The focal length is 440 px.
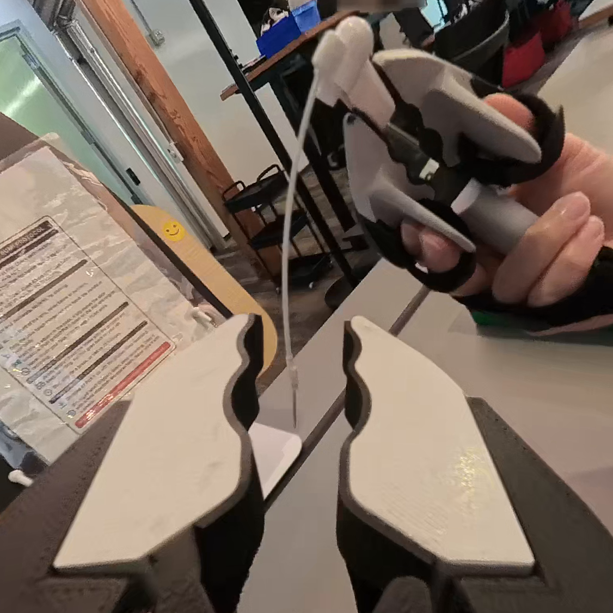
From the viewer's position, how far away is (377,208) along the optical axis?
20.2 centimetres

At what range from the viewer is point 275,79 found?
255.4 centimetres

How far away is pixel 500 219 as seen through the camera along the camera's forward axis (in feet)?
0.700

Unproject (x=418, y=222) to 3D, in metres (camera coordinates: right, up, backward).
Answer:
(0.050, 0.036, -0.200)

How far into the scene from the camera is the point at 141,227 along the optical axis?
18.94 inches

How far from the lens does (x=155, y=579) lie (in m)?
0.058

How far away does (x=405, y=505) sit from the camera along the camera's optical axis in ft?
0.224

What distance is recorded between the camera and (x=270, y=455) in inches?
21.84

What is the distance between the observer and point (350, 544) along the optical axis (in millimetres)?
71

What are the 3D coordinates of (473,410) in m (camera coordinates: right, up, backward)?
(0.035, -0.022, -0.090)

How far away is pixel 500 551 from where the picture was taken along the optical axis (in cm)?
6.1

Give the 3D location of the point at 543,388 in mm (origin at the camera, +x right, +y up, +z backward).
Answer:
(241, -86, -439)
